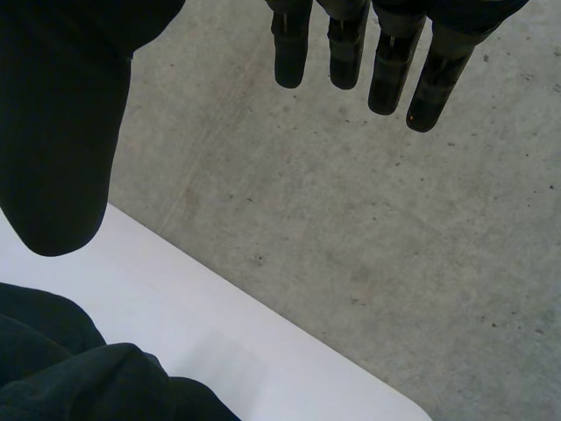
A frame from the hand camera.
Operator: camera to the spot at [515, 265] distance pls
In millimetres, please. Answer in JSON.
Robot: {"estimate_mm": 609}
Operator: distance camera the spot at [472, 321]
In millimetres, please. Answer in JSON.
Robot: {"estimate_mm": 633}
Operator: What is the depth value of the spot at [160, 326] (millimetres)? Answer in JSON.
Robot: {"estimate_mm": 504}
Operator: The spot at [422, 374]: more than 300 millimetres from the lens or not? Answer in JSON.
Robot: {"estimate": true}
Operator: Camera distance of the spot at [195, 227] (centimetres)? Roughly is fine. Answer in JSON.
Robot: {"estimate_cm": 71}
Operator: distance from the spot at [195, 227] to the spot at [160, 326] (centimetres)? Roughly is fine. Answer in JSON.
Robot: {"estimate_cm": 25}
